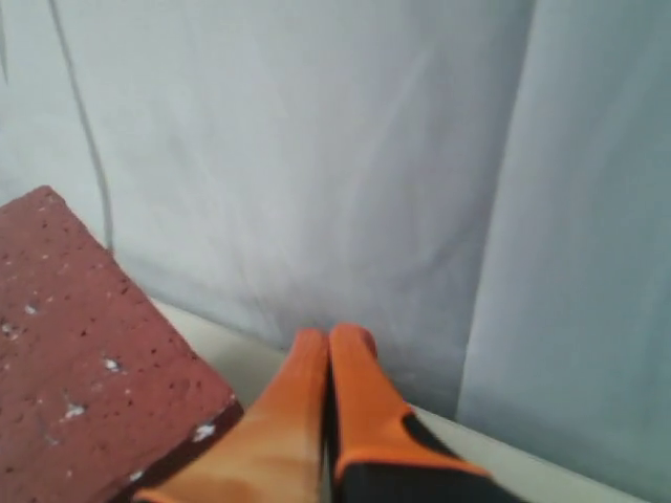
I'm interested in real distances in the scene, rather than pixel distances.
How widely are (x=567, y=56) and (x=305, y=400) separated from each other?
4.21 inches

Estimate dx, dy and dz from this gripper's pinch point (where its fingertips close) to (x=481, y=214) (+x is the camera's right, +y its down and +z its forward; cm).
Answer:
(5.1, -3.7, 5.8)

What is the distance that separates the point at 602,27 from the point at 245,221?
169mm

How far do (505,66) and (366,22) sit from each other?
0.044 m

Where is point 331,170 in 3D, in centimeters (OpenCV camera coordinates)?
(-0.1, -2.3, 19.9)

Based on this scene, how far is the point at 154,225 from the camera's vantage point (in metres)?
0.293

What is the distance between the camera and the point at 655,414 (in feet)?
0.635

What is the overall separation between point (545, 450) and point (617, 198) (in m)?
0.127

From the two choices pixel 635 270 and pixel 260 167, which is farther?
pixel 260 167

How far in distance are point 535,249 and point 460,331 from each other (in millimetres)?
61

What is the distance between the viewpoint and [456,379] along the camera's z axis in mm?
239

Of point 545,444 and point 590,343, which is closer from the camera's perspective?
point 590,343

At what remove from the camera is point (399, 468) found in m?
0.066

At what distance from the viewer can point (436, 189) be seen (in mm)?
180

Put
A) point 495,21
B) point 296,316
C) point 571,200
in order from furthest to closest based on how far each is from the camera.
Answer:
point 296,316 > point 571,200 > point 495,21

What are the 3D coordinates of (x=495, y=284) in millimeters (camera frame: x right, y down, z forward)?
(61, 21, 197)

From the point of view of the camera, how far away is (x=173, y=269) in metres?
0.303

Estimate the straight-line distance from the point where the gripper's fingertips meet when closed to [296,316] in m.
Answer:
0.155

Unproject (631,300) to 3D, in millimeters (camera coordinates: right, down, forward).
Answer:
(98, 23, 173)

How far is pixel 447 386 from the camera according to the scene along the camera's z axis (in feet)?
0.795

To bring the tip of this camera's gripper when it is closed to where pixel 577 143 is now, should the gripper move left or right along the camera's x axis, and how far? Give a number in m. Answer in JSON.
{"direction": "right", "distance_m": 0.068}

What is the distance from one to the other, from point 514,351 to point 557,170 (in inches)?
3.59

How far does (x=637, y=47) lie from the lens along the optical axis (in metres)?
0.123

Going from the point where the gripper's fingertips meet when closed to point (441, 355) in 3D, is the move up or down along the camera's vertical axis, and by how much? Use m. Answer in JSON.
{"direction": "down", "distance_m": 0.026}

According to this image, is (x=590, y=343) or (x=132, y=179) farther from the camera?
(x=132, y=179)

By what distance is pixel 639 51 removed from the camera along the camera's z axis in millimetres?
124

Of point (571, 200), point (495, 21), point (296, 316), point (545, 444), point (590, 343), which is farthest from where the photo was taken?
point (296, 316)
